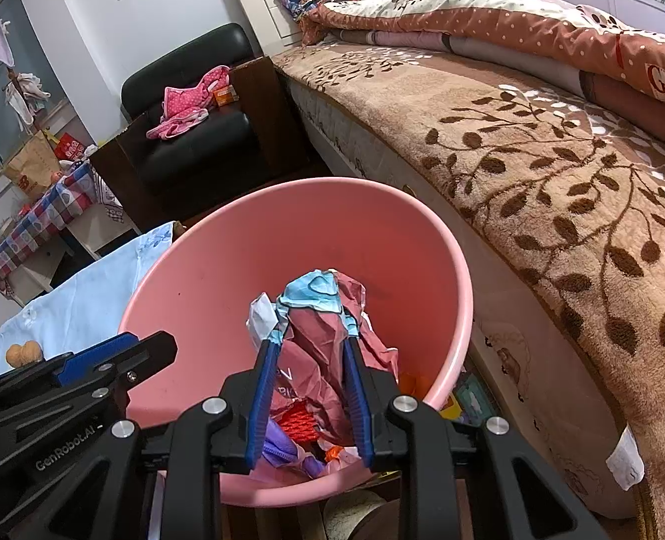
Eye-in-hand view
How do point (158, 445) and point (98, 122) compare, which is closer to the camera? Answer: Point (158, 445).
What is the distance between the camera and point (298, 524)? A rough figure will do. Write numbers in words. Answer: Fourteen inches.
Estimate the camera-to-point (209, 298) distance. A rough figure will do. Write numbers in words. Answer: Ten inches.
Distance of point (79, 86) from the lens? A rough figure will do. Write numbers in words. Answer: Forty-four inches.
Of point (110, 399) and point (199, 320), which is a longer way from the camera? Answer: Point (199, 320).
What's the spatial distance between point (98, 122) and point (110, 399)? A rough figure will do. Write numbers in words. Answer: Eighty-two inches.
